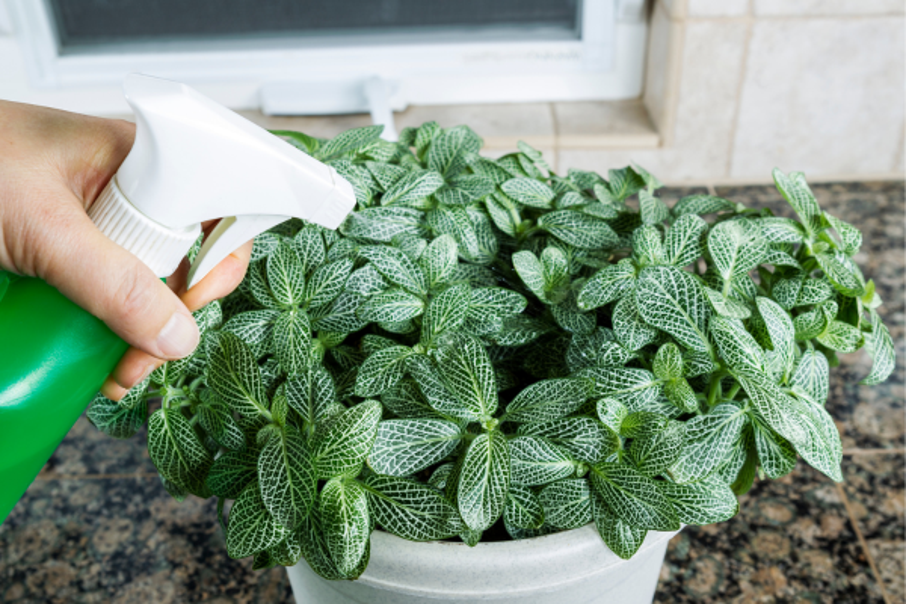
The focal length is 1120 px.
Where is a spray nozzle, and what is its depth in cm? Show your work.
Location: (207, 180)
Endpoints: (117, 174), (352, 195)
Apparent size = sqrt((352 - 117)^2 + (195 - 174)^2) = 236 px
Real size ≈ 8.5 cm
Distance = focal length * real size / apparent size = 1120 * 8.5 / 236 = 40.3 cm
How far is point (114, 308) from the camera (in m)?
0.409
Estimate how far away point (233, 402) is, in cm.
45.3
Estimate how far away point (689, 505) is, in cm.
45.0
